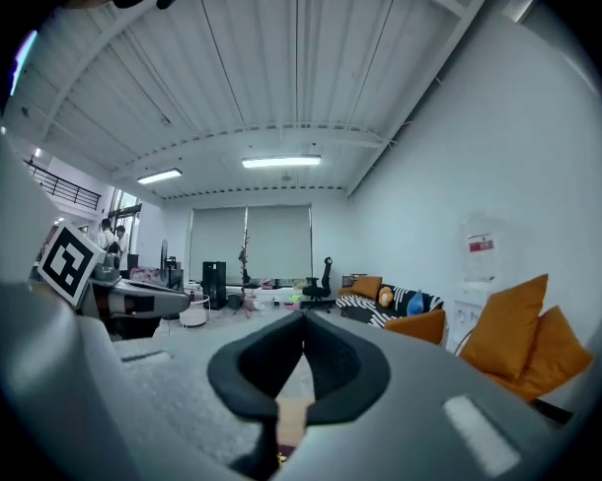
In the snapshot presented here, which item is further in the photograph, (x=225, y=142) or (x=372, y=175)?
(x=372, y=175)

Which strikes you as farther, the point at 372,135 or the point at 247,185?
the point at 247,185

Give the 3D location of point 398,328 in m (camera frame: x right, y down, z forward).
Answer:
(0.801, 0.731, 0.995)

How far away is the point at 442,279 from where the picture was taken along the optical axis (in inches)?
42.91

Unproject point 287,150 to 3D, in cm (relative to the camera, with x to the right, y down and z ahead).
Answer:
(-23.4, -155.0, 234.6)

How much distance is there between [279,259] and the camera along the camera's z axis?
379.6cm

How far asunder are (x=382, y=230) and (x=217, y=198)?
423.6 cm

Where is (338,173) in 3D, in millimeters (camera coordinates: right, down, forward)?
(802, -1460, 3063)

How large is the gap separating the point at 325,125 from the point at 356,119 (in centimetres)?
44.6

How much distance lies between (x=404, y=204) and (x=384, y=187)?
1.919 feet

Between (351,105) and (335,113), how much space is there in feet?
0.798

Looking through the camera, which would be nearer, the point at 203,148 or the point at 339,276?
the point at 203,148

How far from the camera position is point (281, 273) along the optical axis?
3746 mm

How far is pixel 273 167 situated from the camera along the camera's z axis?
2854 mm

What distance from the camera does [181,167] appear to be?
2.505 metres

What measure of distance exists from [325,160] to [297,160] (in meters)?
0.771

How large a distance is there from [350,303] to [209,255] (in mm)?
3738

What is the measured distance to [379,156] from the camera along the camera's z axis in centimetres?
203.4

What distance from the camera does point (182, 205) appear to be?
395.9 cm

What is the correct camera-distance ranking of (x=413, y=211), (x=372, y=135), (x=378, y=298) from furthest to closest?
(x=378, y=298) → (x=372, y=135) → (x=413, y=211)

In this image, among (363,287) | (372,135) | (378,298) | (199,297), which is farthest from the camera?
(199,297)

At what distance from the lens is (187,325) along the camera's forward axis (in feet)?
6.123

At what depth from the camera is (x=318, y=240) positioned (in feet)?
12.146
